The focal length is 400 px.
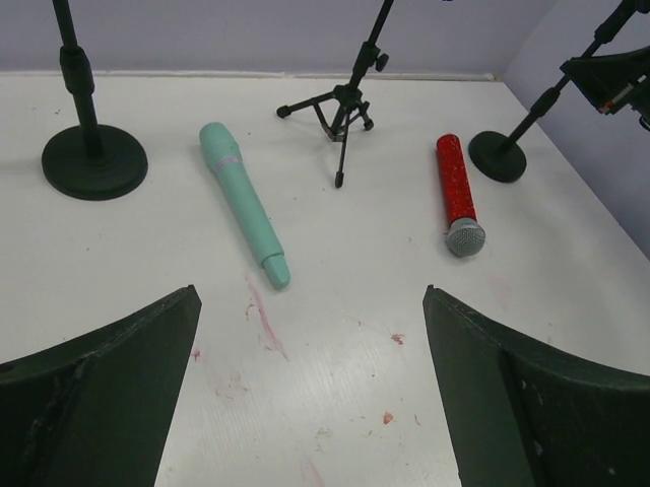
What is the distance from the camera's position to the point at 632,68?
0.496 metres

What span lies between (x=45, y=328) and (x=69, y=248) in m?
0.088

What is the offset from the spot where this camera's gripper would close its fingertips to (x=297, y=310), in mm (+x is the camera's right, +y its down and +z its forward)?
(-28, 53, 305)

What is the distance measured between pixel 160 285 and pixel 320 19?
0.490 m

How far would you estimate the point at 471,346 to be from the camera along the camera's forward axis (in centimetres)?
10.1

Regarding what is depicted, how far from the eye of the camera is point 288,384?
1.337 ft

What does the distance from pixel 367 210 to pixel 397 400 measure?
0.848ft

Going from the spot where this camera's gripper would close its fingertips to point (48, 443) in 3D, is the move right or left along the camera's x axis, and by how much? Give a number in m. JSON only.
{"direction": "left", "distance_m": 0.044}

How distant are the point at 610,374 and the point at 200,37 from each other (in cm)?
65.4

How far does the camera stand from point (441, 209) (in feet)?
2.021

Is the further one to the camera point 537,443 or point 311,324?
point 311,324

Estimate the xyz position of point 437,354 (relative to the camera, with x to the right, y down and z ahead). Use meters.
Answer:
(0.037, 0.036, 0.133)

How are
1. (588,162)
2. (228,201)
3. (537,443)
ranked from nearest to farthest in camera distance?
1. (537,443)
2. (228,201)
3. (588,162)

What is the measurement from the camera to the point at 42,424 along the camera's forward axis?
0.227ft

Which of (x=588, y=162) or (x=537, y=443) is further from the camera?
(x=588, y=162)

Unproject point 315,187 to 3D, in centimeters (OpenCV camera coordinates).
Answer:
(-1.7, -8.6, 56.1)

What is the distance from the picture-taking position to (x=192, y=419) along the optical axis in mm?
364

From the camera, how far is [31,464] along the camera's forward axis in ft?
0.223

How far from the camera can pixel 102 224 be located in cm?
43.6

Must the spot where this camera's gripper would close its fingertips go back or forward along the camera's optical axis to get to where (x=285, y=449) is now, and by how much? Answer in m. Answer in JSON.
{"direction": "forward", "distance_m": 0.226}

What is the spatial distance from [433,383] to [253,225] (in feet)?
0.906

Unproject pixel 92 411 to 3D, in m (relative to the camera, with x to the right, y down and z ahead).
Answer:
(-0.050, 0.035, 0.084)

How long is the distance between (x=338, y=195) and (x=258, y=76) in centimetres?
26.2

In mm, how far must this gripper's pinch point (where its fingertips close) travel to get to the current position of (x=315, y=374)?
295

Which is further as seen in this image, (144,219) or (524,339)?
(144,219)

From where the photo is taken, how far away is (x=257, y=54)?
0.641 m

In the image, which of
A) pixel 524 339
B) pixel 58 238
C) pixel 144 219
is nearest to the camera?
pixel 524 339
